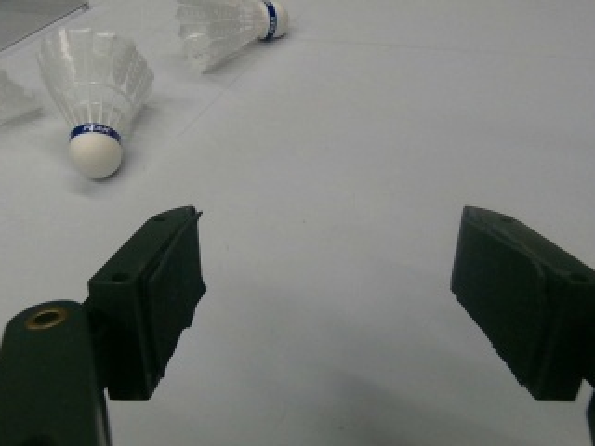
Query: Estimate the camera's range to point (246, 209). I need it in centimeters.
Result: approx. 19.2 centimeters
Query: Is point (272, 411) farther from the camera than point (170, 177), or is it the other way around?
Result: point (170, 177)
Query: By what amount is point (328, 116) deeper than point (428, 322)? I need it in centimeters.
Result: approx. 9.2 centimeters
Query: What's the length of the vector from point (428, 322) to point (391, 270)? I need it in centimeters.
Result: approx. 2.5 centimeters
Query: what's the gap in depth from point (391, 270) to point (173, 136)
I need it in centimeters.
Result: approx. 7.8 centimeters
